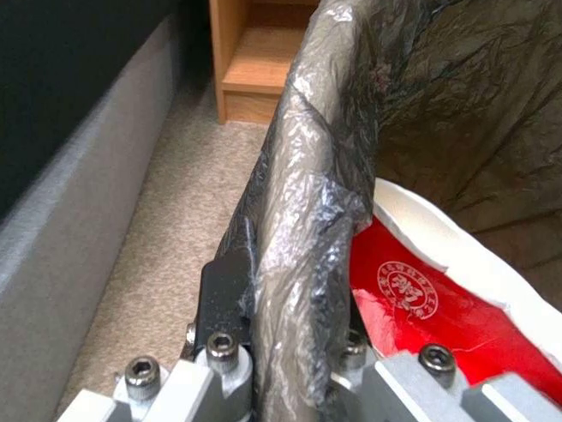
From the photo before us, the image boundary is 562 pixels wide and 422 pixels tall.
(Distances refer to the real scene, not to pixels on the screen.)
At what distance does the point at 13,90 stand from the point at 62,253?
0.467 ft

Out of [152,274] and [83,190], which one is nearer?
[83,190]

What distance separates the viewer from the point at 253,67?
79.7 cm

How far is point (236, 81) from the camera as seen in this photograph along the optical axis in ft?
2.517

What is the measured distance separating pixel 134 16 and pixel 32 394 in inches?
14.90

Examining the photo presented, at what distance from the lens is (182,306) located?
54.7 centimetres

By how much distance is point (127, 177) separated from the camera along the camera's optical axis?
59.7 cm

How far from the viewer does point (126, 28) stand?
1.758 feet

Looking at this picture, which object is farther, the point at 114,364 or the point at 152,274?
the point at 152,274

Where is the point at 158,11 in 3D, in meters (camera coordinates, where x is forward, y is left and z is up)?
(0.622, 0.187, 0.229)

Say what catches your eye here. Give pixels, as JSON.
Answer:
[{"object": "red-and-white paper cup", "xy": [481, 307]}]

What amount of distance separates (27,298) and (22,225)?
0.054 meters

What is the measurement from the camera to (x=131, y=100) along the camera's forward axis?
59.3 centimetres

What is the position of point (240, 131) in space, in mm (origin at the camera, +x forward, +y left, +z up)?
(779, 78, 111)

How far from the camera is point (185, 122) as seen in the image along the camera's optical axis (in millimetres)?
785

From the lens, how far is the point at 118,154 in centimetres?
56.0

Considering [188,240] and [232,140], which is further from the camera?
[232,140]

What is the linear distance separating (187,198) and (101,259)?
0.568 ft
